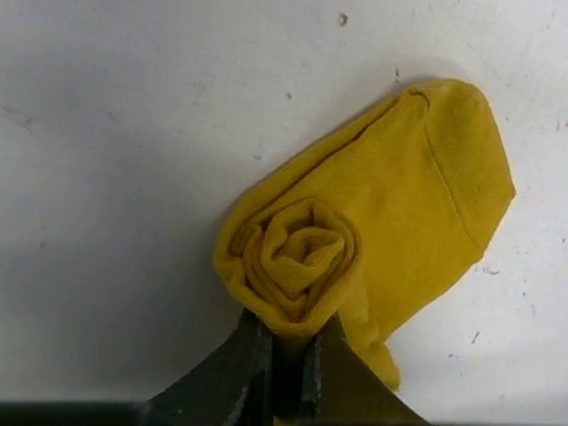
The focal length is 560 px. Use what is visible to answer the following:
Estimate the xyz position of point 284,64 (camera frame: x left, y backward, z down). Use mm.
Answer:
(0, -136, -36)

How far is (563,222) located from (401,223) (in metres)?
0.119

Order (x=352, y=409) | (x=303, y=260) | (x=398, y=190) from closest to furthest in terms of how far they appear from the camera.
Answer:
(x=352, y=409)
(x=303, y=260)
(x=398, y=190)

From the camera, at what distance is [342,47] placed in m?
0.143

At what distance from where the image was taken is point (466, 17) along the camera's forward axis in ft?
0.528

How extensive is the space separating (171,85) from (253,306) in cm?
5.2

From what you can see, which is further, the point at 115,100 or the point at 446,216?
the point at 446,216

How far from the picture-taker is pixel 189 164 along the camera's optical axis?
13.4 centimetres

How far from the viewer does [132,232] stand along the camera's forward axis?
0.440 feet

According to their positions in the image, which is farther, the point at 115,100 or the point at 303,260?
the point at 303,260

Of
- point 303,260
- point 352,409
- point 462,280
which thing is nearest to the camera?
point 352,409

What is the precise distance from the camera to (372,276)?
0.574 ft

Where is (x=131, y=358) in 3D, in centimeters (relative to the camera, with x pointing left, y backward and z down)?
(4.1, -15.0, 3.9)

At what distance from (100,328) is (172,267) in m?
0.023

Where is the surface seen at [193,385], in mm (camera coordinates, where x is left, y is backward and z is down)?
(14, -86, 27)

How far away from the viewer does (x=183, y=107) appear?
0.128 m

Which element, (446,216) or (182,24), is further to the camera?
(446,216)

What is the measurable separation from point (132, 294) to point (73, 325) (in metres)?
0.016

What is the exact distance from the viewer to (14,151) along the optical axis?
11.3 centimetres

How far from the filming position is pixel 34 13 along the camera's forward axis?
0.105 metres

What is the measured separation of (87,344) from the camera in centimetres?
14.1

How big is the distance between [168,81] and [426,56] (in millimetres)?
77

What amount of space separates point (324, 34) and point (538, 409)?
1.012ft
